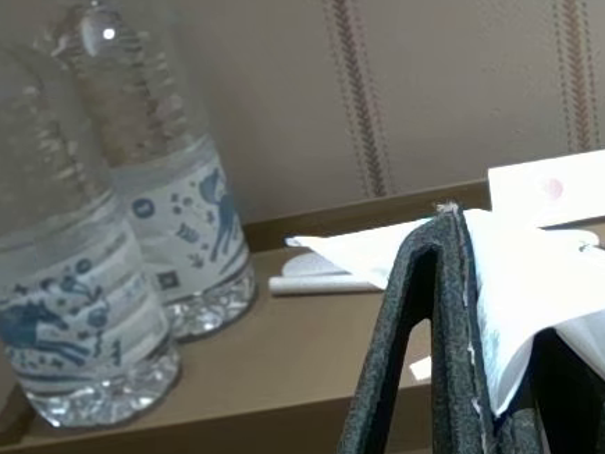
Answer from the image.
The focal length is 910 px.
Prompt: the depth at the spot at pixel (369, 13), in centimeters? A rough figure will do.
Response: Depth: 49 cm.

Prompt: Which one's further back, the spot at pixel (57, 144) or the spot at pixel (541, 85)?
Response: The spot at pixel (541, 85) is further.

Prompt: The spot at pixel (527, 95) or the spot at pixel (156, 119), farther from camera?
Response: I think the spot at pixel (527, 95).

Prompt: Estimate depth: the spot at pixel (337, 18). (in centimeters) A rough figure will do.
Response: 50 cm or so.

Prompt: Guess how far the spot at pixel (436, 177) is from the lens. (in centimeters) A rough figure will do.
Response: Its depth is about 52 cm.

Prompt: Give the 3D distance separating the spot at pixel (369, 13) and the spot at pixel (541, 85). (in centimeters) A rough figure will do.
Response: About 10 cm, straight-line.

